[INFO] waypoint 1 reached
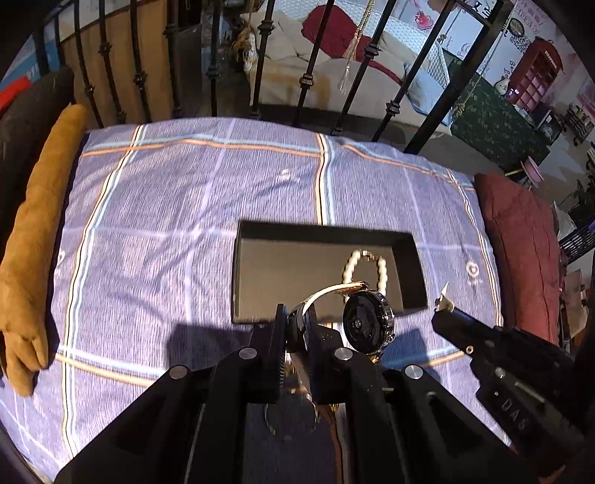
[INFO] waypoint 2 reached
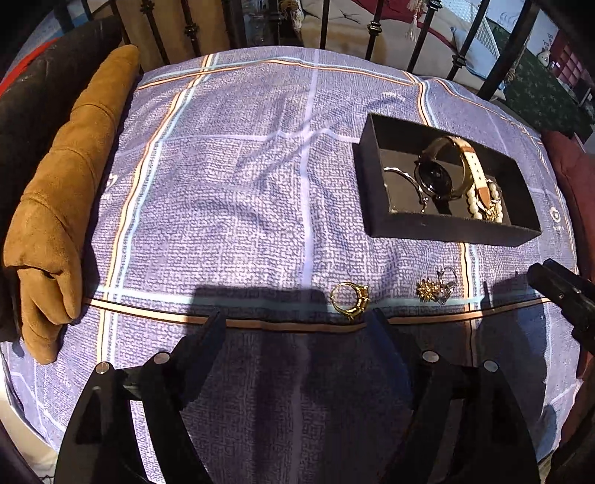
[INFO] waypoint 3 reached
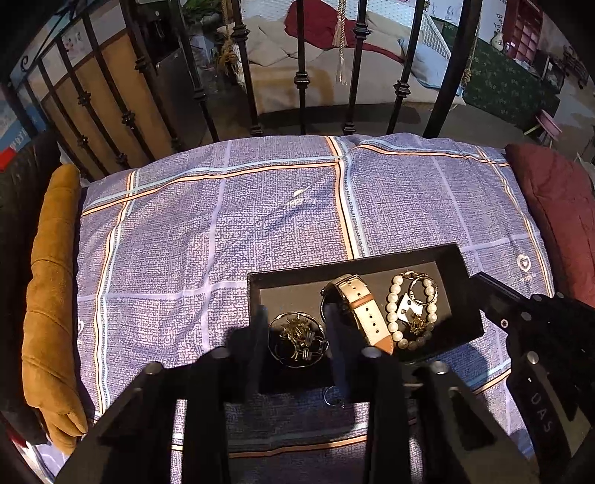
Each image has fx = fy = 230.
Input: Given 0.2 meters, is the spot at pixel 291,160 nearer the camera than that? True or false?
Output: false
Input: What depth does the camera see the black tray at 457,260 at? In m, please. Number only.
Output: 0.182
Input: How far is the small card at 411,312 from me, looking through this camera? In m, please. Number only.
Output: 0.194
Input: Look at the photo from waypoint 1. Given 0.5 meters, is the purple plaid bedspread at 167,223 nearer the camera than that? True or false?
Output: true
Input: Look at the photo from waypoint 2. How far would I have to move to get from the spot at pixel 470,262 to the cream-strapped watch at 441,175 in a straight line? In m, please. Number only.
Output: 0.085
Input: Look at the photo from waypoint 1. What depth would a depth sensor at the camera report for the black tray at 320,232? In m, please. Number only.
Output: 0.238
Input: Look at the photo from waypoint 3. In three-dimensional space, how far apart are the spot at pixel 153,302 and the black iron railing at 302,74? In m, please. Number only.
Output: 0.473
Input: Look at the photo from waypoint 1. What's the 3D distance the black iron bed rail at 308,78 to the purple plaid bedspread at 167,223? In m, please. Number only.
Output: 0.442
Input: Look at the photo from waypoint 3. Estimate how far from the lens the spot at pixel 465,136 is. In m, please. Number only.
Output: 1.110
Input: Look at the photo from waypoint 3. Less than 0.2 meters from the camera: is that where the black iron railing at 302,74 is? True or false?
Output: false
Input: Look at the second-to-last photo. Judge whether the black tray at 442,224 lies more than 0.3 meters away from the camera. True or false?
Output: false
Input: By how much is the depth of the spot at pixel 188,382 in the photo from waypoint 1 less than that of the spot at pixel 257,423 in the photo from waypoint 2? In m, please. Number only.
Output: 0.053
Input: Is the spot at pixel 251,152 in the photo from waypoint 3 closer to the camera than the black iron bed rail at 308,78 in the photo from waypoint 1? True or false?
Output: true
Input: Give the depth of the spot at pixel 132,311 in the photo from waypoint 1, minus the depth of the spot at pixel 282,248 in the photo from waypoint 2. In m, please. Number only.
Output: 0.025
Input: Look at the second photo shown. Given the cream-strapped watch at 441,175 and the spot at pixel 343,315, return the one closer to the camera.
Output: spot at pixel 343,315
